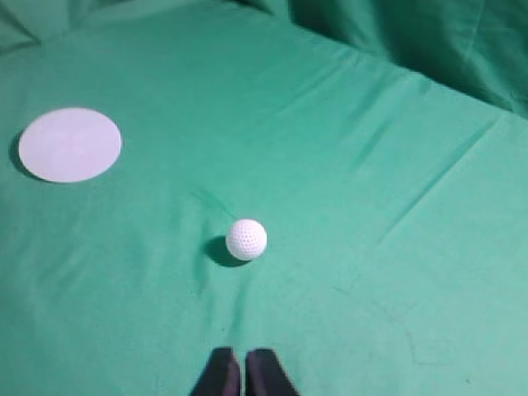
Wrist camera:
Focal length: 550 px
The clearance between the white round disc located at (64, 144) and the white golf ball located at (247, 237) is 20.4 centimeters.
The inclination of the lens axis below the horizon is 44 deg.
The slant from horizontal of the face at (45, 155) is 5 deg.
